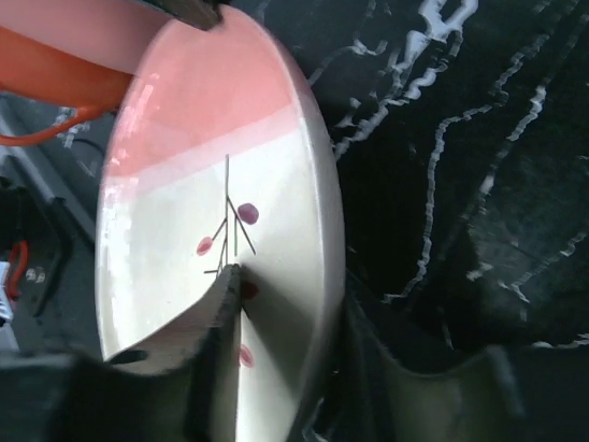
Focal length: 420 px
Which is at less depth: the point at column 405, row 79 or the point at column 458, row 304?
The point at column 458, row 304
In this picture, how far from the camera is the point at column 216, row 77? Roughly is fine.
Around 165 millimetres
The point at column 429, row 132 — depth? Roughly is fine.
Around 159 millimetres
